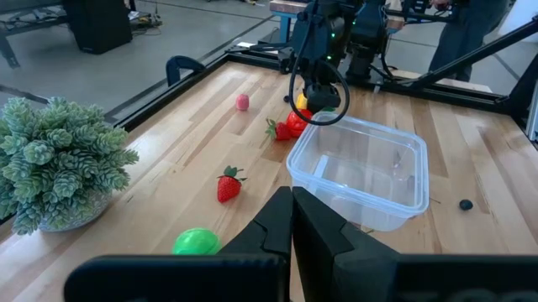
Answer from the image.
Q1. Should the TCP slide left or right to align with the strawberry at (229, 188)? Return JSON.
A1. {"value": "left"}

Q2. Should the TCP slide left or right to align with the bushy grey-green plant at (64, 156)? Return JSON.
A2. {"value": "left"}

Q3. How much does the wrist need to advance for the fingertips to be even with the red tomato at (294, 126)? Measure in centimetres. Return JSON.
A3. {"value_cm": 37.6}

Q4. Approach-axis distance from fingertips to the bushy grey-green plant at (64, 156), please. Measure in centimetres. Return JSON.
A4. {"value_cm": 14.3}

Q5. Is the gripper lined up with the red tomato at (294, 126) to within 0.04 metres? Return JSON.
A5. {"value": false}

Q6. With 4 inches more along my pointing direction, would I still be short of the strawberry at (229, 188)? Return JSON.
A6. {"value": true}

